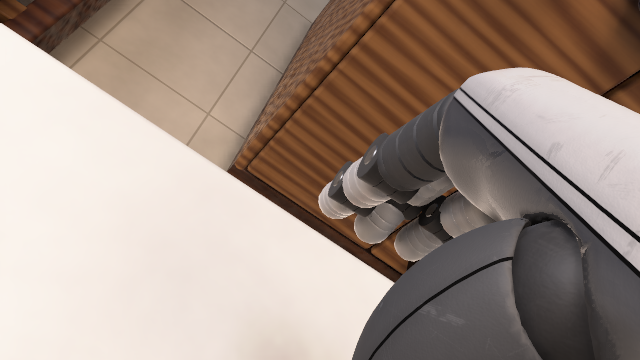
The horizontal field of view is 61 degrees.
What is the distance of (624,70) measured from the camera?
2.998 feet

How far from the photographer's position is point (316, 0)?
6.731 feet

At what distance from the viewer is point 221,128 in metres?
1.488

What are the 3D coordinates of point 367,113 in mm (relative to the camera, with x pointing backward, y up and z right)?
(-1126, 137, 98)

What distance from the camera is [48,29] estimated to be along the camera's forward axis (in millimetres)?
1087

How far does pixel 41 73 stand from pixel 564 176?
45.1 cm

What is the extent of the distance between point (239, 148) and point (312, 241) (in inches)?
39.48

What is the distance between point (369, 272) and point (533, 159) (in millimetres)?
437

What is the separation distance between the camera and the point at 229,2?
176.8cm

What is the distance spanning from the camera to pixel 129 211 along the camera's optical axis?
1.418 feet

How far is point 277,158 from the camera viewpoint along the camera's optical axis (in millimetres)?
1293

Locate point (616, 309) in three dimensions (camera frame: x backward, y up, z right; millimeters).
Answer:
(-82, -19, 45)

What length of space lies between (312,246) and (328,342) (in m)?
0.090

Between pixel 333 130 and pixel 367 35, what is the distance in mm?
246

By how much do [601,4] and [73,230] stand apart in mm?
828

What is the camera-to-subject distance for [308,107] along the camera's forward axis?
3.801ft

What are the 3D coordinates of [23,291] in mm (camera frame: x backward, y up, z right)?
(-363, -74, -197)

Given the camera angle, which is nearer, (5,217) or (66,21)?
(5,217)

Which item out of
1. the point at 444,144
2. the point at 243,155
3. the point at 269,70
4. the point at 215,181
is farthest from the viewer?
the point at 269,70

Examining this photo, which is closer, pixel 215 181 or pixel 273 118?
pixel 215 181

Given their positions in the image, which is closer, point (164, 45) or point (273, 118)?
point (273, 118)

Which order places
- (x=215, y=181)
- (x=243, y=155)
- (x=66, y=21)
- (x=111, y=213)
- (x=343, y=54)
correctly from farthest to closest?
1. (x=243, y=155)
2. (x=66, y=21)
3. (x=343, y=54)
4. (x=215, y=181)
5. (x=111, y=213)

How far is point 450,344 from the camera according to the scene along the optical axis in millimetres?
101
